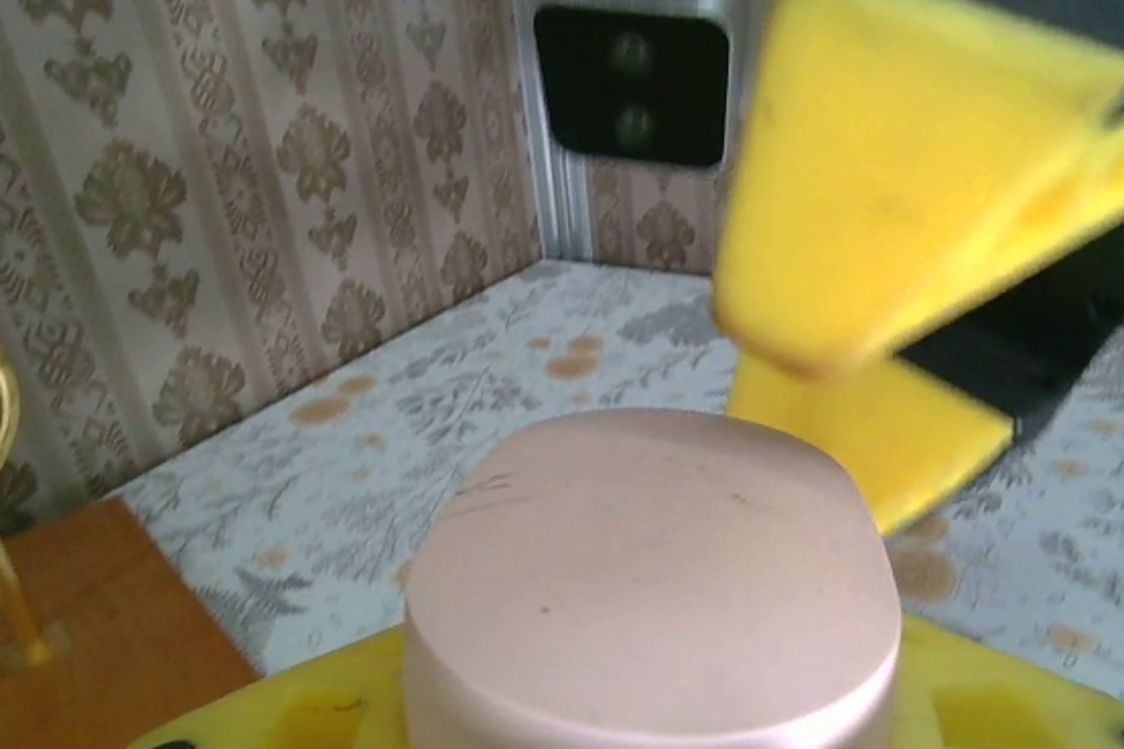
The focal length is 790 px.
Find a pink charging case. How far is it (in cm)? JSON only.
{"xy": [654, 640], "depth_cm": 5.1}
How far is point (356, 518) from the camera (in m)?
0.438
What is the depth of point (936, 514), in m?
0.408
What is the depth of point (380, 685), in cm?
6.9
